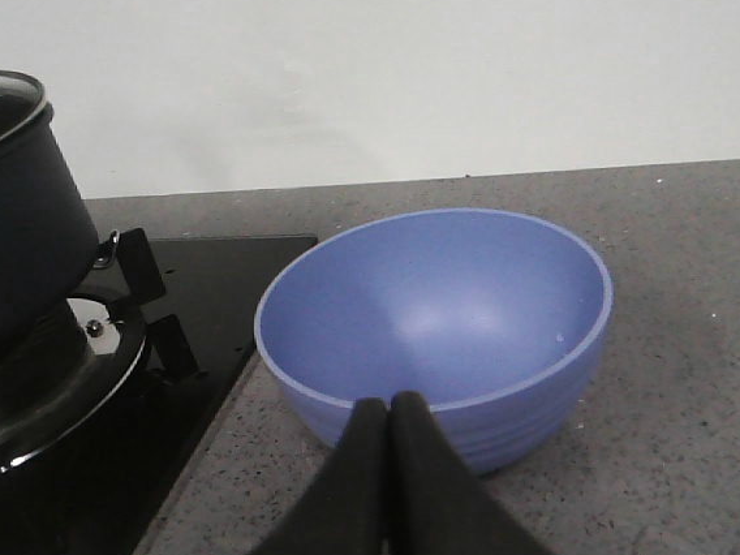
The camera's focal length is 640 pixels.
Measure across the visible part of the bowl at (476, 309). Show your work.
Physical size ≈ 14.2 cm
Opposite edges: (262, 299), (597, 361)
Apparent size = √((597 − 262)² + (361 − 299)²) = 341 px
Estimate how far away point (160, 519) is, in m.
0.278
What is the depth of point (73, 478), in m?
0.302
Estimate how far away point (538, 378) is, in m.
0.208
